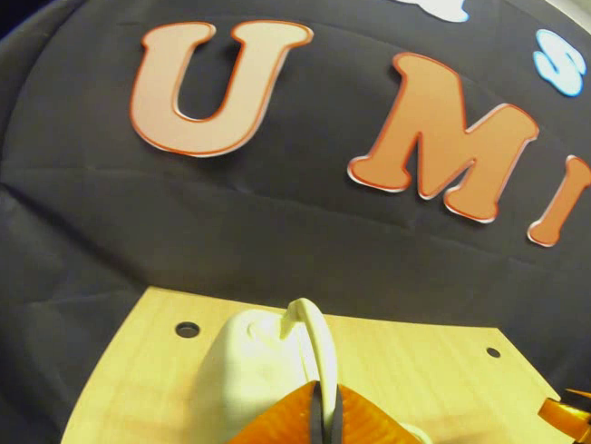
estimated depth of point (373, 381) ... 20.8 inches
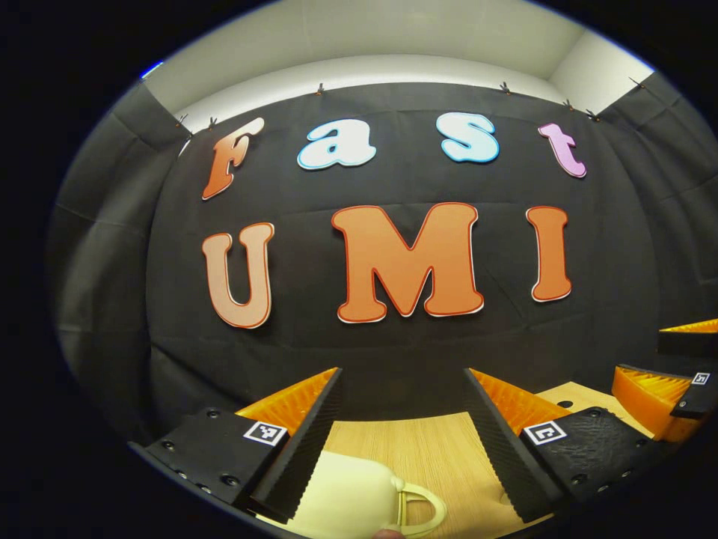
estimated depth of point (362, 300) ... 24.6 inches
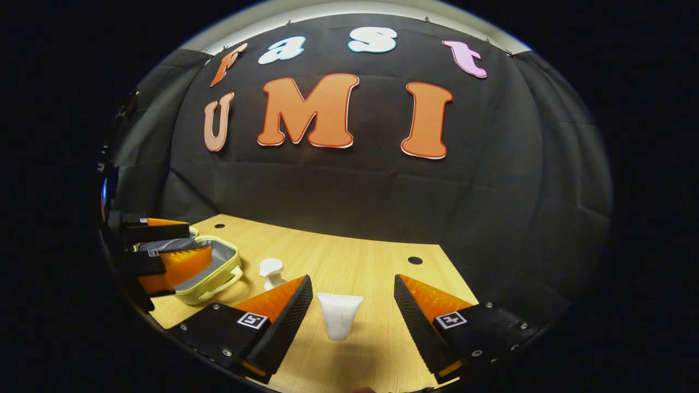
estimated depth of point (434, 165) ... 19.8 inches
